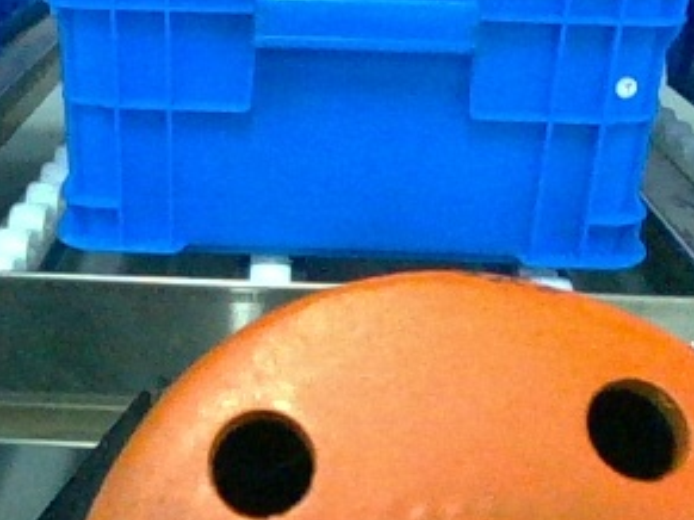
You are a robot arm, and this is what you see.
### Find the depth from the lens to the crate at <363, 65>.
Roughly 0.446 m.

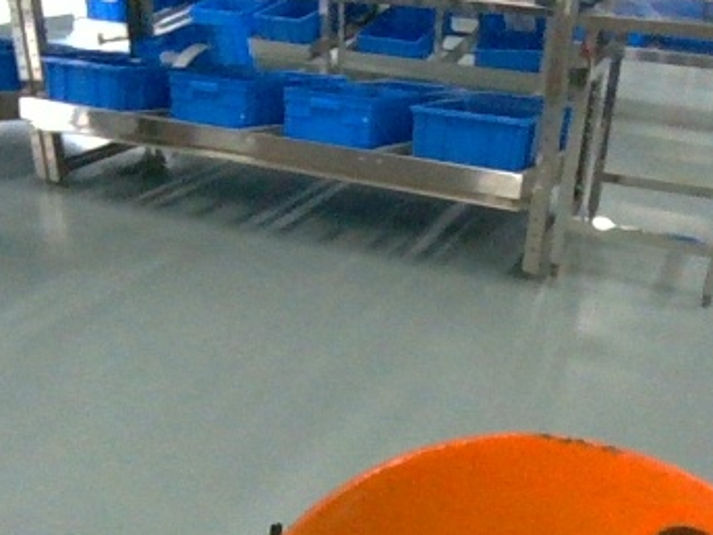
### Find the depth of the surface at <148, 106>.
Roughly 3.012 m.

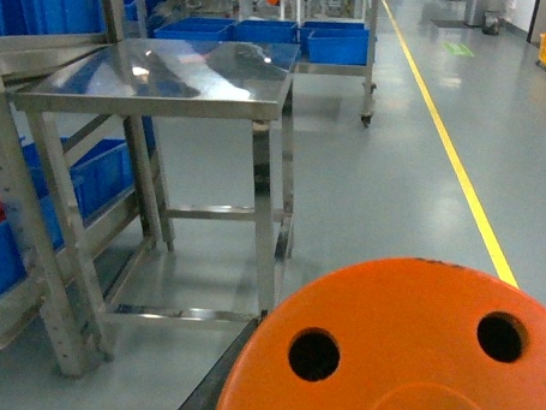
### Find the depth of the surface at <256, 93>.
Roughly 1.028 m.

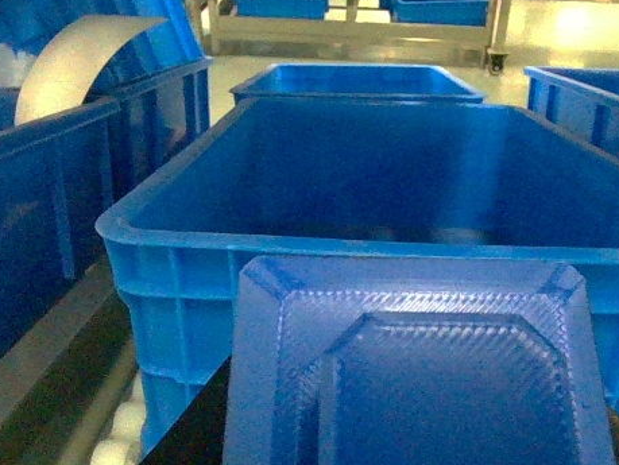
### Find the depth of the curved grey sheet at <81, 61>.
Roughly 0.568 m.

